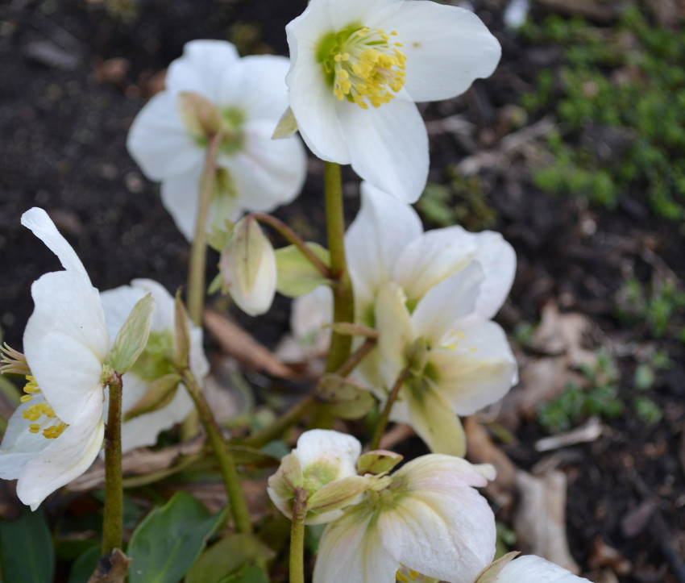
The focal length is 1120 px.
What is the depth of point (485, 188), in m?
0.63
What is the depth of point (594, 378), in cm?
54.1
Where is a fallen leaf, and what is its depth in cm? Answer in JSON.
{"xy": [543, 517], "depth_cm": 47.6}
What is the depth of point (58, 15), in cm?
66.7
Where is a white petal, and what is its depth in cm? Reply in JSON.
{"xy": [67, 340], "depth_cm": 30.4}
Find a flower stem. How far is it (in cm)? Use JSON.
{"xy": [337, 267], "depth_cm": 38.8}
